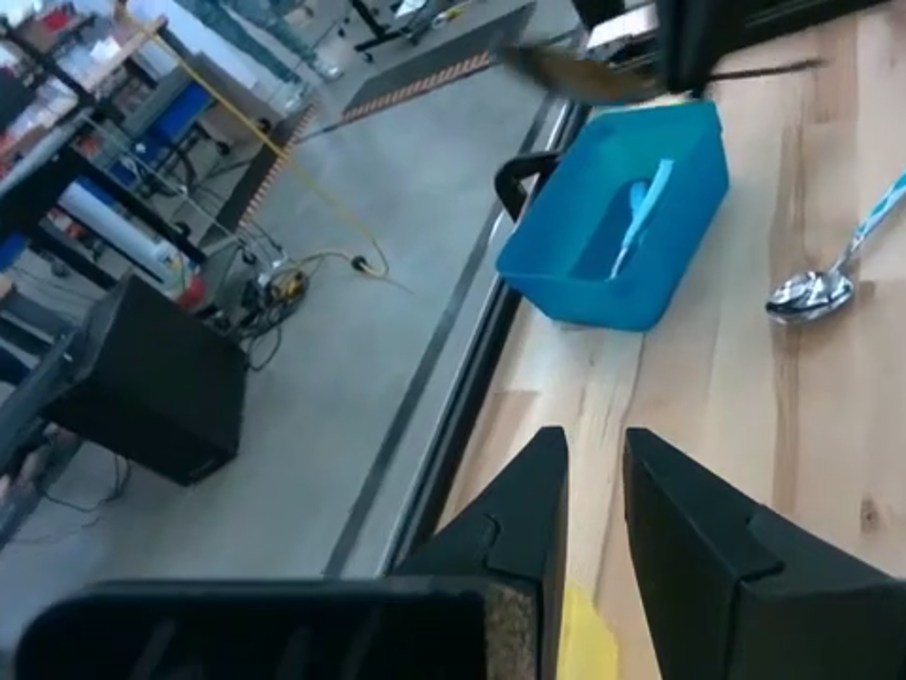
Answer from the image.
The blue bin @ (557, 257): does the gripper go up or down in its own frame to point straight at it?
Go down.

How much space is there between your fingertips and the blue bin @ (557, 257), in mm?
Something like 419 millimeters.

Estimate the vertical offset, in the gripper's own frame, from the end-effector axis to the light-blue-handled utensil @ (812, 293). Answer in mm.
Move the gripper 43 millimeters down.

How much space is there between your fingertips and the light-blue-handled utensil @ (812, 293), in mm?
Something like 317 millimeters.

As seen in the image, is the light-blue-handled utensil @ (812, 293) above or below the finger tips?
The light-blue-handled utensil @ (812, 293) appears above the finger tips in the image.

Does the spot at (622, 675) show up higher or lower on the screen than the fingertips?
The spot at (622, 675) is lower in the picture.

